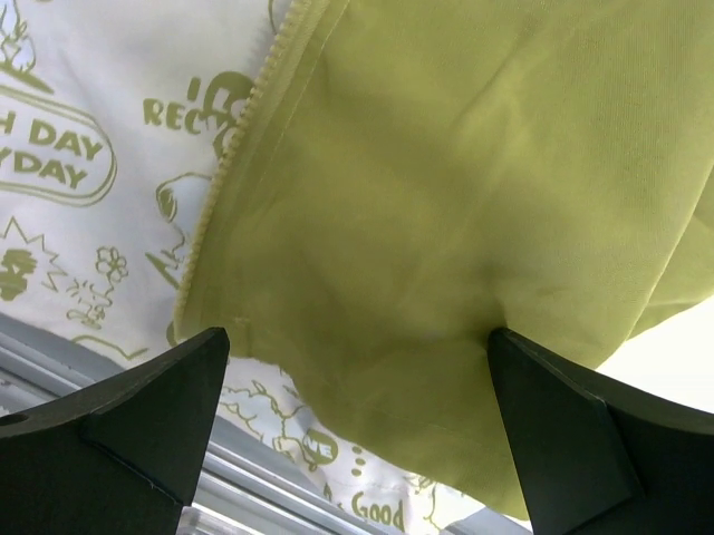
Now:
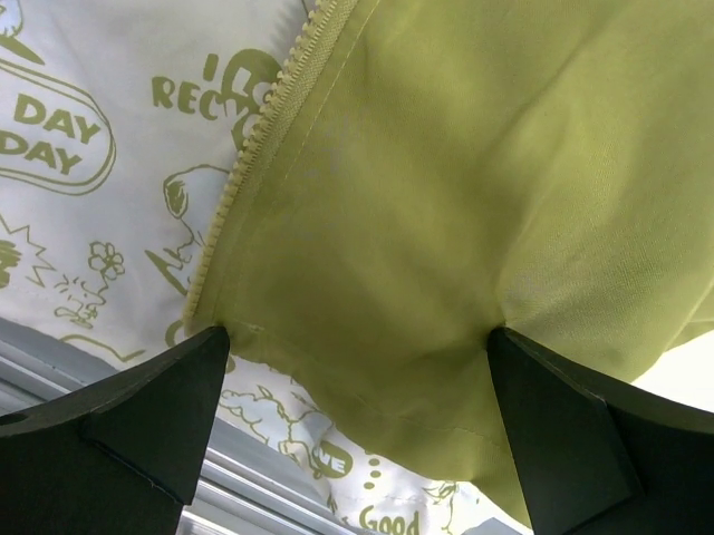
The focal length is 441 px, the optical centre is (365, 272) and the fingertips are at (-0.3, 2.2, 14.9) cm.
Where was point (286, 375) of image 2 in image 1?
[274, 365]
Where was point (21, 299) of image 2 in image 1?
[37, 303]
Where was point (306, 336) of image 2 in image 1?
[293, 329]
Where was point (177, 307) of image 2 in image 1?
[172, 304]
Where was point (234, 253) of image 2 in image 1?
[220, 251]
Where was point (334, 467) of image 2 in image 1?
[322, 453]
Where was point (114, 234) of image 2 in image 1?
[117, 240]
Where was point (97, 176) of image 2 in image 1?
[101, 188]
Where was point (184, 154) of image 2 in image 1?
[172, 165]
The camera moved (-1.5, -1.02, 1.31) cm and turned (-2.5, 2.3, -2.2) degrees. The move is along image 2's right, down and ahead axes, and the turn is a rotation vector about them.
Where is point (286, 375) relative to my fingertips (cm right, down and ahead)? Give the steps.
Same point in image 1: (274, 365)
Lens distortion: small
Corrected for the turn = (274, 365) rotated by (2.5, -2.3, 2.2) degrees = (253, 342)
Shift in x = 253 - 286 = -33 px
Pixels from centre = 253 - 365 = -112 px
Depth = (focal length * move right - pixels from centre * move ahead) / shift = (441 * (-1.5) - (-112) * 1.31) / (-33) = (-661.5 - (-146.72)) / (-33) = -514.78 / (-33) = 15.6 cm
Right of the camera = (x - centre x) * depth / focal length = (286 - 365) * 15.6 / 441 = -2.8 cm
Down from the camera = (y - centre y) * depth / focal length = (375 - 272) * 15.6 / 441 = 3.6 cm
From the fingertips = (right, down, depth) - fingertips = (-2.8, 3.6, 15.6) - (-0.3, 2.2, 14.9) = (-2.5, 1.4, 0.7) cm
Would closing now pinch that exact spot? maybe
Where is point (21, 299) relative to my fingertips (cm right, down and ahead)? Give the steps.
Same point in image 1: (37, 303)
Lens distortion: small
Corrected for the turn = (37, 303) rotated by (2.5, -2.3, 2.2) degrees = (9, 271)
Shift in y = 271 - 299 = -28 px
Pixels from centre = 271 - 272 = -1 px
Depth = (focal length * move down - pixels from centre * move ahead) / shift = (441 * (-1.02) - (-1) * 1.31) / (-28) = (-449.82 - (-1.31)) / (-28) = -448.51 / (-28) = 16.0 cm
Right of the camera ~ -12.7 cm
Down from the camera ~ 1.0 cm
From the fingertips = (right, down, depth) - fingertips = (-12.7, 1.0, 16.0) - (-0.3, 2.2, 14.9) = (-12.4, -1.2, 1.1) cm
Would closing now pinch that exact spot? no
